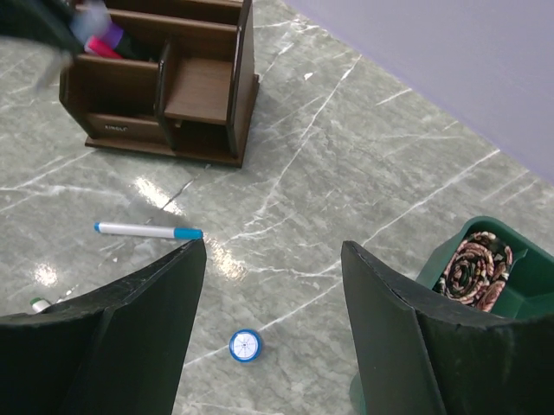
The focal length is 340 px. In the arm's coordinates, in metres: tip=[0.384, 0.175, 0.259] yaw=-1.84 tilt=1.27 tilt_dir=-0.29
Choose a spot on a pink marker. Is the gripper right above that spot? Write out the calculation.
Pink marker: at (95, 47)
Spot straight below the gripper: (269, 308)
Gap right in the image ≈ -0.187 m
Gap up in the image ≈ 0.250 m
Image right, in the arm's axes = (cos(yaw), sin(yaw)) = (cos(-1.84), sin(-1.84)) = (-0.266, -0.964)
Image up, in the arm's axes = (-sin(yaw), cos(yaw)) = (0.964, -0.266)
Move = gap right × image right + gap up × image up = -0.187 × (-0.266, -0.964) + 0.250 × (0.964, -0.266) = (0.291, 0.114) m
Target = tip + move = (0.384, 0.175) + (0.291, 0.114) = (0.675, 0.289) m
Length of the move = √(0.291² + 0.114²) = 0.313 m
Lined up (within 0.02 m)? 0.313 ≥ 0.02, so no
